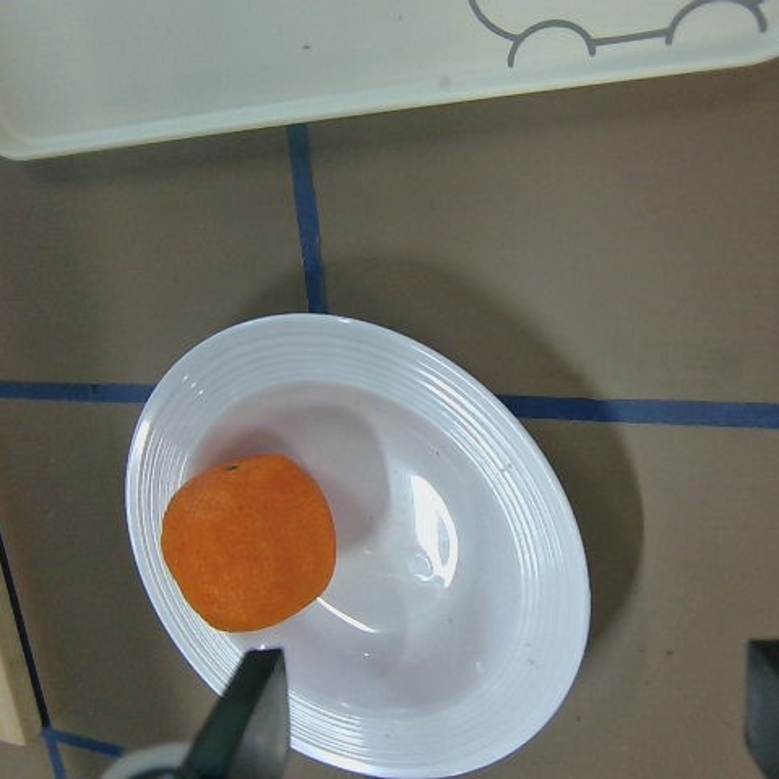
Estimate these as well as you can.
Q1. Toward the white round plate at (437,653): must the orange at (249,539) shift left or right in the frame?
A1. Right.

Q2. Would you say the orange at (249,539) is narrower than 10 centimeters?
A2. Yes.

